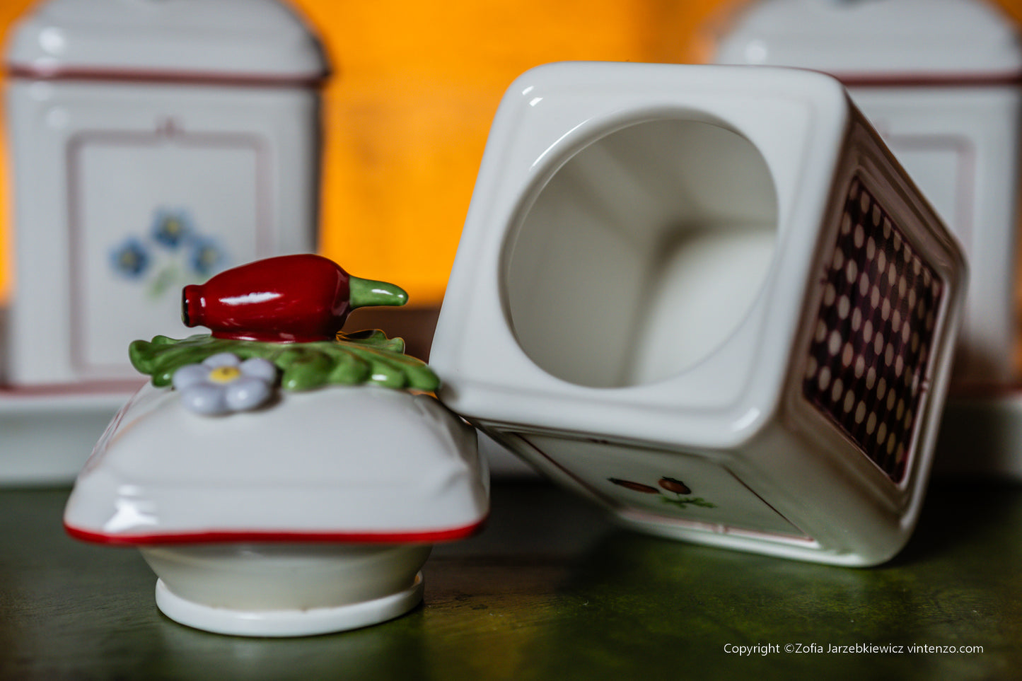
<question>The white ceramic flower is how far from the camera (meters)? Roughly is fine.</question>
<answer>From where the picture was taken, the white ceramic flower is about 0.26 metres away.</answer>
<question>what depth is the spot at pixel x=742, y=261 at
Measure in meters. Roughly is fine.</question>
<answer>Seen from the camera, the spot at pixel x=742, y=261 lies at a depth of 0.35 metres.</answer>
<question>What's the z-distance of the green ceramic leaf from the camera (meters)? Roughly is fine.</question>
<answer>As far as I can tell, the green ceramic leaf is 0.26 metres from the camera.</answer>
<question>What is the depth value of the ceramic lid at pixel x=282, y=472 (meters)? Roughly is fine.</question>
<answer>Seen from the camera, the ceramic lid at pixel x=282, y=472 lies at a depth of 0.25 metres.</answer>
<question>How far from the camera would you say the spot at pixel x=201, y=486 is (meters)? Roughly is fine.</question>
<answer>The spot at pixel x=201, y=486 sits 0.25 metres from the camera.</answer>
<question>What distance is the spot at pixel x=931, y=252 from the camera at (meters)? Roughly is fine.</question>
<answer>Seen from the camera, the spot at pixel x=931, y=252 lies at a depth of 0.31 metres.</answer>
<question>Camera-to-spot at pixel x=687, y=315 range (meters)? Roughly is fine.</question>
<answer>In camera coordinates, the spot at pixel x=687, y=315 has a depth of 0.35 metres.</answer>
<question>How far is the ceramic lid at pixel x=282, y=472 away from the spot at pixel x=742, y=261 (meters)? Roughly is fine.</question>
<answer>The distance of the ceramic lid at pixel x=282, y=472 from the spot at pixel x=742, y=261 is about 0.15 metres.</answer>
